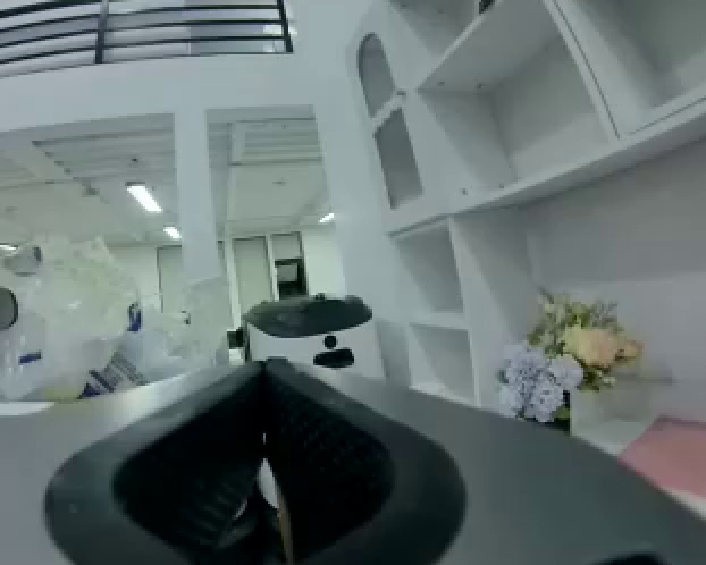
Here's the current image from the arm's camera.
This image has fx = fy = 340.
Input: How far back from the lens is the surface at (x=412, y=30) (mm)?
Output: It's roughly 775 mm from the lens.
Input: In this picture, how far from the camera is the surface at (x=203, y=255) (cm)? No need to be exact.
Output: Approximately 192 cm.
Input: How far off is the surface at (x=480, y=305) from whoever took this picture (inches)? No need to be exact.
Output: 32 in or so.
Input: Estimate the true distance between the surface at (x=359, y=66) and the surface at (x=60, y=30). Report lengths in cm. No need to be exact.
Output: ~269 cm
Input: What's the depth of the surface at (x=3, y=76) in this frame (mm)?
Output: Maybe 1433 mm.
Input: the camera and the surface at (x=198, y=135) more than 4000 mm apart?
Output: Nope.
